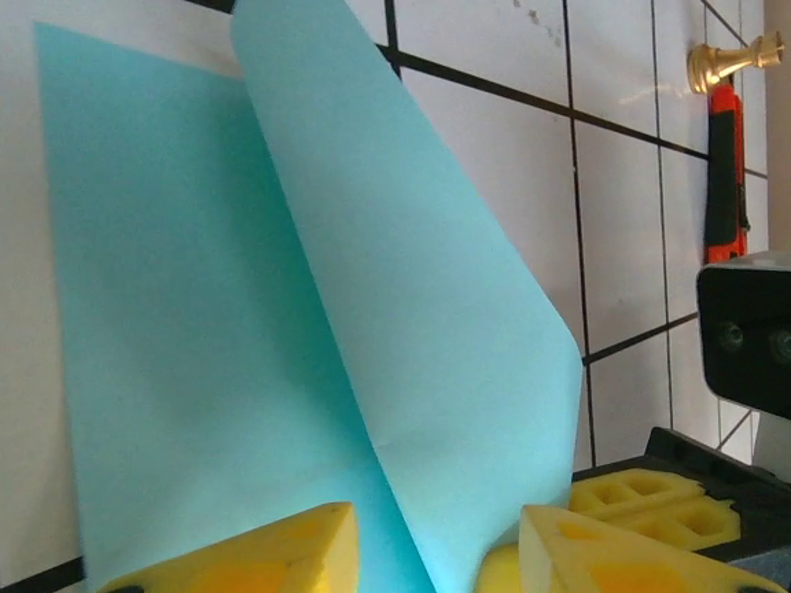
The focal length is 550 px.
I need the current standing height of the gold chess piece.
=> approximately 0.045 m
